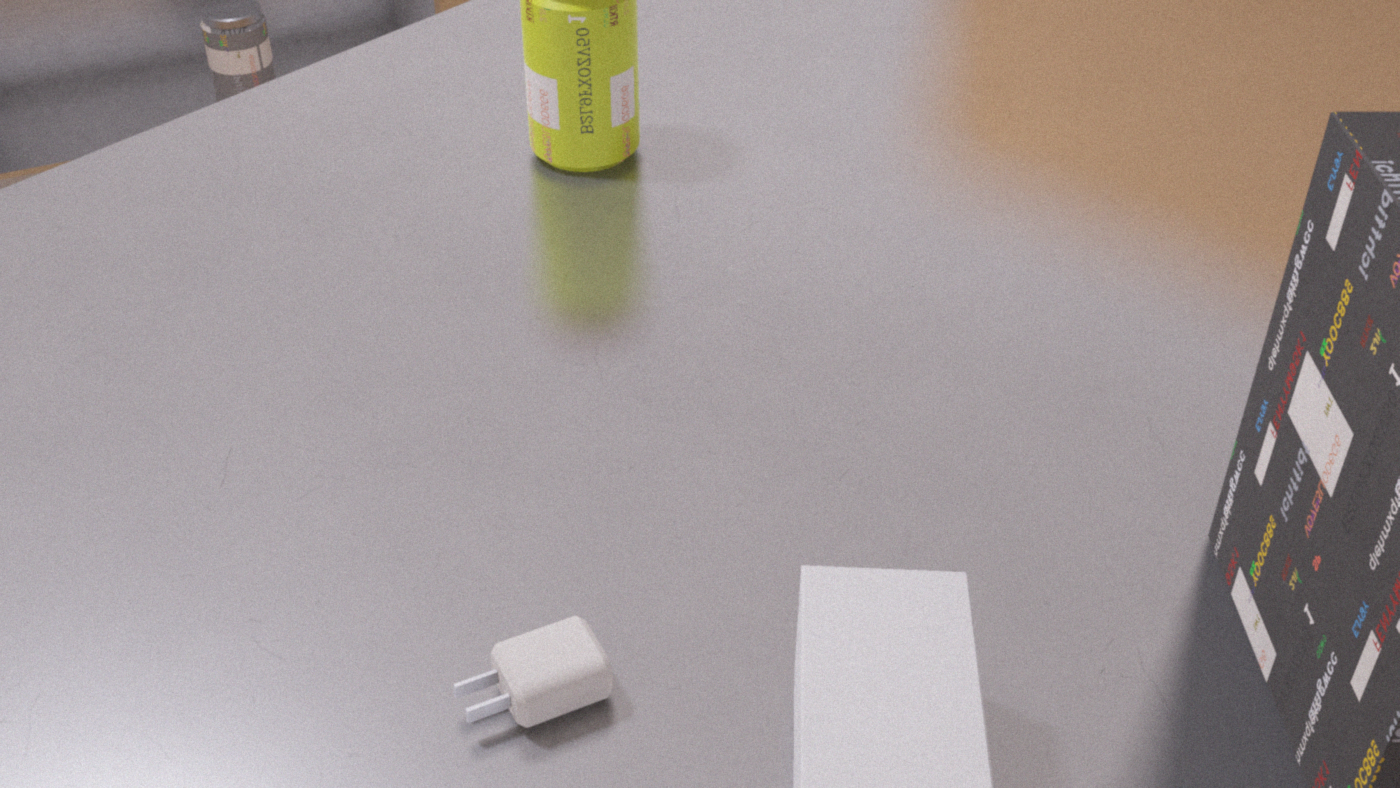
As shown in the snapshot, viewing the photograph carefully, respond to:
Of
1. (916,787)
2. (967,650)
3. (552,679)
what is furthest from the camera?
(552,679)

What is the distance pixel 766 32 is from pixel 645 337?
35.7 centimetres

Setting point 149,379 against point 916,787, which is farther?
point 149,379

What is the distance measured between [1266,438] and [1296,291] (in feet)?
0.197

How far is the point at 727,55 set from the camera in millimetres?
991

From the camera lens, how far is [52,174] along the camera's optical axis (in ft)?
2.837

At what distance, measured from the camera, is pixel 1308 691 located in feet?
1.745

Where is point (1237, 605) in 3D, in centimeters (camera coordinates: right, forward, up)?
(21.2, 60.0, -8.4)

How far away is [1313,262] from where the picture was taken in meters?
0.527

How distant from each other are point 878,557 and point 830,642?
0.121 meters

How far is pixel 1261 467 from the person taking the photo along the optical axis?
0.575m

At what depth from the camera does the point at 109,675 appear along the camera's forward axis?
22.46 inches

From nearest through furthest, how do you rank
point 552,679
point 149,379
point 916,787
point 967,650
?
point 916,787 → point 967,650 → point 552,679 → point 149,379

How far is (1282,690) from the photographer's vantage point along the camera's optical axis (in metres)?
0.555

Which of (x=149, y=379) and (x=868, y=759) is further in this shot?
(x=149, y=379)

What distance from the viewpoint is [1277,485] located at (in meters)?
0.559

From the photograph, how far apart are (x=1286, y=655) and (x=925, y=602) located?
0.141 metres

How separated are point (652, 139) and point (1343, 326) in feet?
1.585

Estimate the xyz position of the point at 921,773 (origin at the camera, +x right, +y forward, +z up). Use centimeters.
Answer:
(6.8, 46.5, -11.6)

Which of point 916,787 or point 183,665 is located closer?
point 916,787

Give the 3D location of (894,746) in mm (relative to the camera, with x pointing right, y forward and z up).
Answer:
(61, 473, -110)

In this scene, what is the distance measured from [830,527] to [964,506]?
0.196ft

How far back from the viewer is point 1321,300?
0.520m
